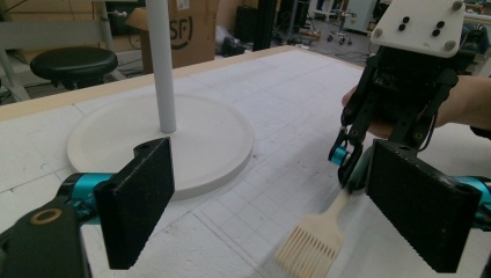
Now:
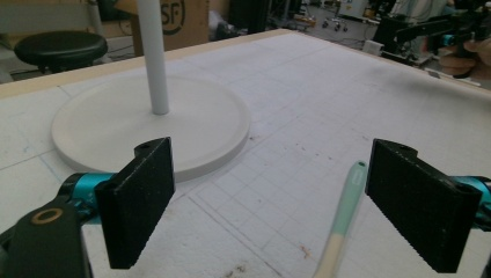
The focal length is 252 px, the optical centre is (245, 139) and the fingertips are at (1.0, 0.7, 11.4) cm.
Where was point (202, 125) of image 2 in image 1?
[207, 143]
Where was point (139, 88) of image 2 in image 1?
[148, 106]
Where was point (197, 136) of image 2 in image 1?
[203, 154]
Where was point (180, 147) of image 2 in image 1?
[186, 165]
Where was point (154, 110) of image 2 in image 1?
[162, 128]
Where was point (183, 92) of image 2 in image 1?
[190, 110]
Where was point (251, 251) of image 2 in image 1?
[252, 268]
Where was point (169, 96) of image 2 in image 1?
[176, 114]
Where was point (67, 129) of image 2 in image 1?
[81, 146]
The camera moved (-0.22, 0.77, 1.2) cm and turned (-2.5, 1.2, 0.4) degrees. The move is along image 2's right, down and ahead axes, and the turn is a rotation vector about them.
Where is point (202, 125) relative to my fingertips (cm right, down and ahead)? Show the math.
In image 1: (207, 143)
Lens distortion: small
Without the rotation = (207, 143) rotated by (2.5, -1.2, -0.4) degrees = (202, 132)
Parallax in y = 132 - 125 = 7 px, too small to triangulate
Estimated depth ≈ 27.5 cm
Right of the camera = (x - centre x) × depth / focal length = (202 - 245) × 27.5 / 252 = -4.7 cm
Down from the camera = (y - centre y) × depth / focal length = (125 - 139) × 27.5 / 252 = -1.5 cm
From the fingertips = (right, down, depth) - fingertips = (-4.7, -1.5, 27.5) - (1.0, 0.7, 11.4) = (-5.7, -2.2, 16.1) cm
Between the fingers? no
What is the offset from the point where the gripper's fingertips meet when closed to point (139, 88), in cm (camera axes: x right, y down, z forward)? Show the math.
In image 1: (148, 106)
Lens distortion: small
Without the rotation = (148, 106) rotated by (2.5, -1.2, -0.4) degrees = (141, 95)
Parallax in y = 95 - 88 = 7 px, too small to triangulate
Estimated depth ≈ 32.3 cm
Right of the camera = (x - centre x) × depth / focal length = (139 - 245) × 32.3 / 252 = -13.6 cm
Down from the camera = (y - centre y) × depth / focal length = (88 - 139) × 32.3 / 252 = -6.5 cm
From the fingertips = (right, down, depth) - fingertips = (-13.6, -6.5, 32.3) - (1.0, 0.7, 11.4) = (-14.6, -7.2, 20.9) cm
Between the fingers? no
